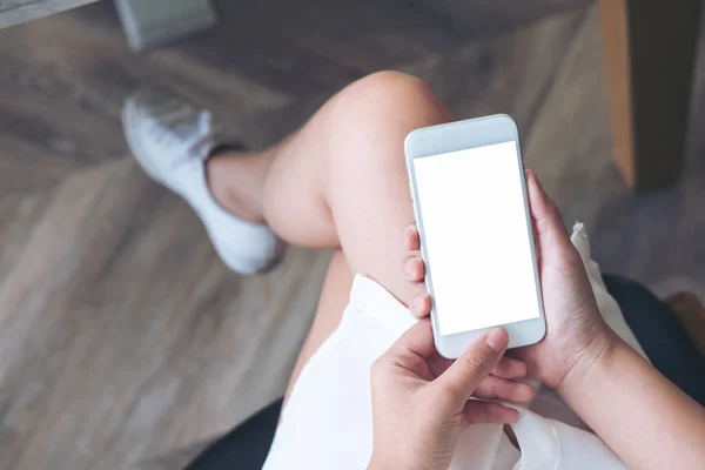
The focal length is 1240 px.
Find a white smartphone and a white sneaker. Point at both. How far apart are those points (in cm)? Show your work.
White smartphone: at (475, 232), depth: about 77.9 cm
White sneaker: at (183, 173), depth: about 115.8 cm
Offset across the image: about 24.0 cm
Depth offset = 115.8 - 77.9 = 37.9 cm
Straight-line distance = sqrt(offset across the image^2 + depth offset^2) = sqrt(24.0^2 + 37.9^2) = 44.9 cm
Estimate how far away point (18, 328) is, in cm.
122.8
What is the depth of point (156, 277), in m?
1.245
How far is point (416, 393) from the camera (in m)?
0.726
